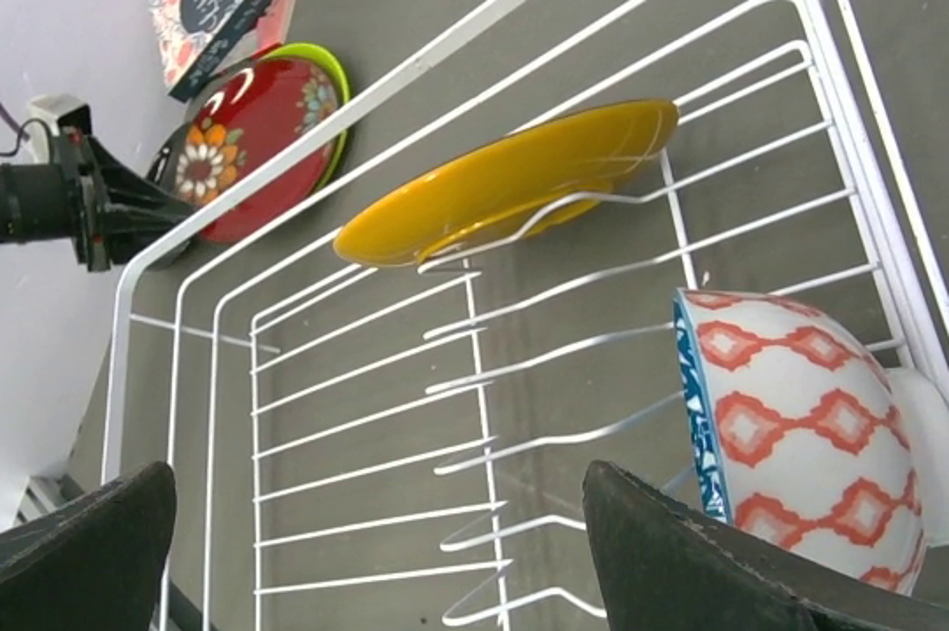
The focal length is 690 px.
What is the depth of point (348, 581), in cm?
40.5
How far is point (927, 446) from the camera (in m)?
0.171
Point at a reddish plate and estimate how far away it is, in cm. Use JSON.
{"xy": [278, 97], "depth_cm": 54.4}
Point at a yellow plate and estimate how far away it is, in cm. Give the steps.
Position in the image: (479, 197)
Edges: (342, 257), (677, 112)
Apparent size = √((677 − 342)² + (257 − 112)²) = 365 px
Real size ≈ 14.1 cm
Depth = focal length × real size / apparent size = 690 × 14.1 / 365 = 26.7 cm
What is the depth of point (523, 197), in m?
0.254
